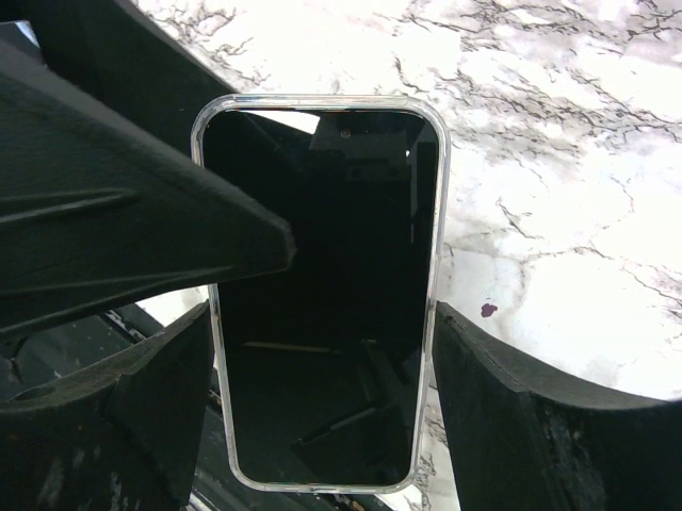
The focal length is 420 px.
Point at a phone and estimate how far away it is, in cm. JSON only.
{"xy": [323, 341], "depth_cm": 14.2}
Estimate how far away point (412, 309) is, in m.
0.137
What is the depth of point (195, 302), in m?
0.307
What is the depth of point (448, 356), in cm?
12.1
